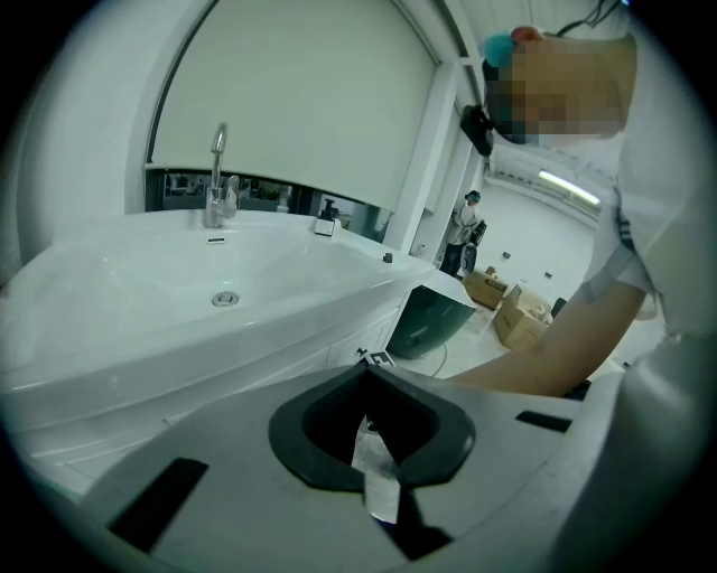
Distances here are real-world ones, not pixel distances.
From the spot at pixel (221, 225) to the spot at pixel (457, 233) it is two hundred fifty-eight centimetres.
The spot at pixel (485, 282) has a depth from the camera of two hundred forty-nine centimetres.
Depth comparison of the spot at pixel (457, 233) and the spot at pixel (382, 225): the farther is the spot at pixel (457, 233).
